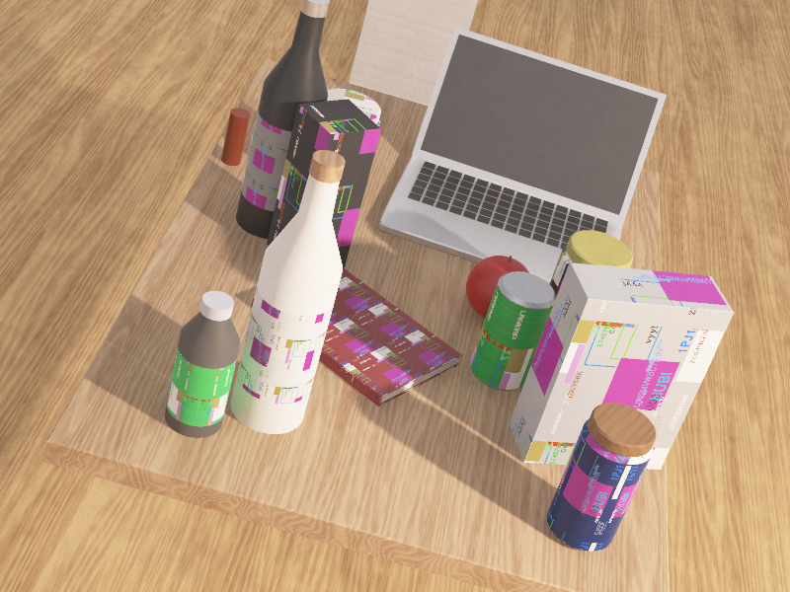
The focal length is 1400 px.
Am I right that the bottle at 279,118 is closer to the camera than the spot at 484,192, or not?
A: No
B: Yes
B
How far apart are the bottle at 279,118 and the jar at 601,477 in real space, point to point?
A: 0.6 m
B: 1.2 m
A
In terms of distance to the camera, which is greater: the cylinder at 235,136 or the book at 380,344?
A: the cylinder
B: the book
A
Please report the distance between the lens and the spot at 770,186.
A: 3.9 m
B: 1.9 m
A
Kindly provide the distance between the book at 380,344 and the cylinder at 235,136.
A: 3.3 m
B: 0.4 m
C: 0.8 m
D: 1.6 m
B
